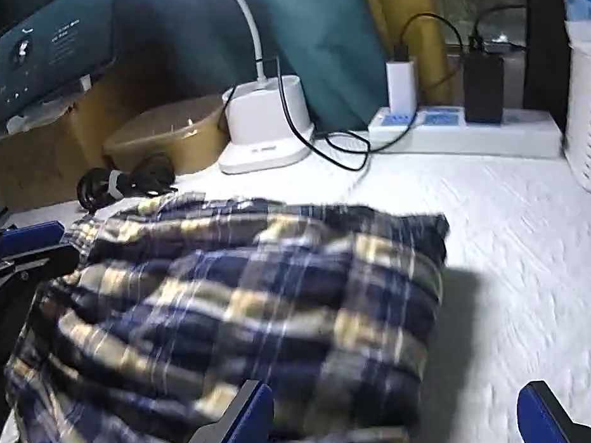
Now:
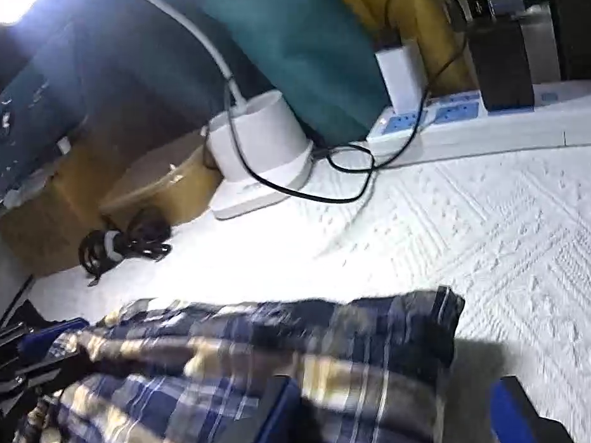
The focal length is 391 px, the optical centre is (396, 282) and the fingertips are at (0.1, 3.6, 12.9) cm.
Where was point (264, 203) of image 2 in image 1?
[272, 164]
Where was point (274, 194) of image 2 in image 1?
[282, 158]
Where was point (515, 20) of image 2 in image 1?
[501, 58]
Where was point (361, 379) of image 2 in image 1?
[397, 251]
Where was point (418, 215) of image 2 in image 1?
[407, 187]
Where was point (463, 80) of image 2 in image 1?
[445, 97]
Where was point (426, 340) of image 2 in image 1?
[433, 239]
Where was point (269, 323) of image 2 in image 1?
[337, 211]
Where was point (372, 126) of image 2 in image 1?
[371, 119]
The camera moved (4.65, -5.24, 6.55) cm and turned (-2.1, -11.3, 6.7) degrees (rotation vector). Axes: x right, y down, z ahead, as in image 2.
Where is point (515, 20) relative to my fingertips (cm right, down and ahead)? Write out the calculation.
Same point in image 1: (501, 58)
Lens distortion: too large to triangulate
Depth by eye ≈ 20.4 cm
Right of the camera ≈ 7.8 cm
Down from the camera ≈ -17.1 cm
From the fingertips = (right, down, depth) - fingertips = (7.8, -17.1, 20.4) - (0.1, 3.6, 12.9) = (7.7, -20.7, 7.5) cm
Between the fingers? no
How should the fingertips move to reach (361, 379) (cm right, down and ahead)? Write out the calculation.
Same point in image 1: (397, 251)
Lens distortion: small
With the camera's turn undone = (397, 251) rotated by (2.1, 11.3, -6.7) degrees = (471, 231)
Shift in y = 231 - 379 = -148 px
Pixels from centre = 231 - 282 = -51 px
Depth = (focal length * move down - pixels from centre * move ahead) / shift = (391 * (-5.24) - (-51) * 6.55) / (-148) = (-2048.84 - (-334.05)) / (-148) = -1714.79 / (-148) = 11.6 cm
Right of the camera = (x - centre x) * depth / focal length = (361 - 396) * 11.6 / 391 = -1.0 cm
Down from the camera = (y - centre y) * depth / focal length = (379 - 282) * 11.6 / 391 = 2.9 cm
From the fingertips = (right, down, depth) - fingertips = (-1.0, 2.9, 11.6) - (0.1, 3.6, 12.9) = (-1.1, -0.7, -1.3) cm
Between the fingers? maybe
